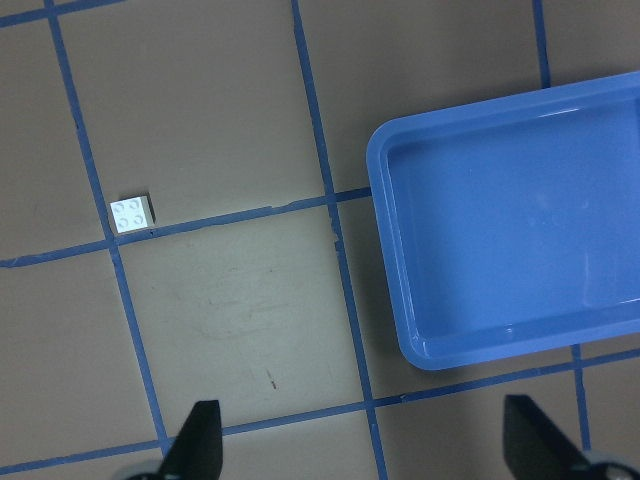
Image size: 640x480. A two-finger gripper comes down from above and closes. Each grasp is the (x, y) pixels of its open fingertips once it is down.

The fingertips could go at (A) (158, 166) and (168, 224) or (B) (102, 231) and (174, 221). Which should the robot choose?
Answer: B

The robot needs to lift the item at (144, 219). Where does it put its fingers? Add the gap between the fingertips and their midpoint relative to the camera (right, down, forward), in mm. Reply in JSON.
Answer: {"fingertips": [[110, 218], [160, 208]], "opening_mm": 54, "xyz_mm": [-198, -30, 492]}

